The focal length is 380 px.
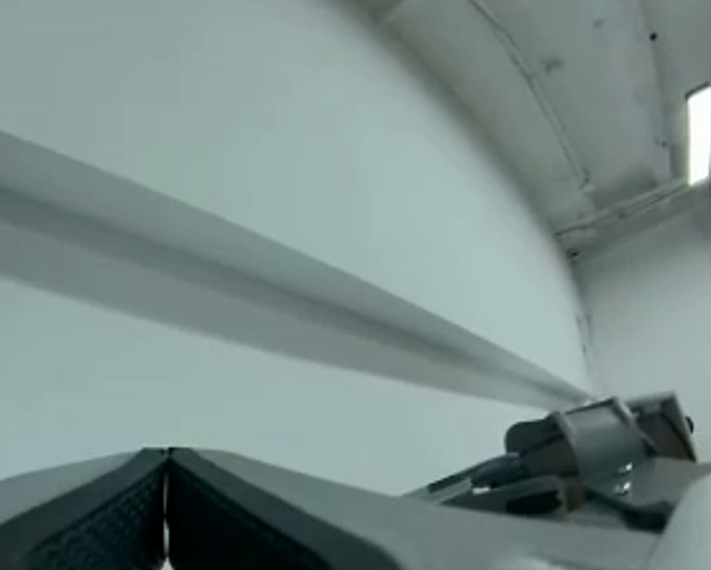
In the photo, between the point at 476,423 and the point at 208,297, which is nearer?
the point at 208,297

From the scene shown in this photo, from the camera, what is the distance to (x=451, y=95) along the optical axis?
8.013 feet

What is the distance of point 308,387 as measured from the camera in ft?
2.961

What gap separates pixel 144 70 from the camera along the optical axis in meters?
0.562

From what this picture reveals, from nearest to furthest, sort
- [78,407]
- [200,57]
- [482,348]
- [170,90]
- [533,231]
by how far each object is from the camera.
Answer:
[78,407]
[170,90]
[200,57]
[482,348]
[533,231]

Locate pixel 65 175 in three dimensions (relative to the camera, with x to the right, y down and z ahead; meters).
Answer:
(-0.409, -0.166, 0.438)

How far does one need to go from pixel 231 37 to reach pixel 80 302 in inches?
29.06

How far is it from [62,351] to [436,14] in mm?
2357

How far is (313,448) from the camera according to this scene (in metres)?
0.866

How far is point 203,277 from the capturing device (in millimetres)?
737

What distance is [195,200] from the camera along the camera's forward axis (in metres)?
0.569

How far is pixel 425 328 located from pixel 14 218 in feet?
3.782

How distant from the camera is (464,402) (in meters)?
1.590

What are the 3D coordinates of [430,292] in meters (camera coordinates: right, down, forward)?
(0.212, 0.022, 1.167)

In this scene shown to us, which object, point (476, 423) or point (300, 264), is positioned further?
point (476, 423)

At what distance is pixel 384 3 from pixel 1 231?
83.52 inches

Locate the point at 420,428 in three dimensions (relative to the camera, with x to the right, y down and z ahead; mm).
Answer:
(221, 443, 1270)

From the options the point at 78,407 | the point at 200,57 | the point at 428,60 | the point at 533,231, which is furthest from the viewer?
the point at 533,231

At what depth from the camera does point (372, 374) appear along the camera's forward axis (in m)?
1.122

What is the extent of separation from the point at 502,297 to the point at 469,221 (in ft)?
1.153

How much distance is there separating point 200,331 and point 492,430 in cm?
150.5

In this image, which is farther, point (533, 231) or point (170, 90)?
point (533, 231)

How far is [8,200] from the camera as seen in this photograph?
17.25 inches
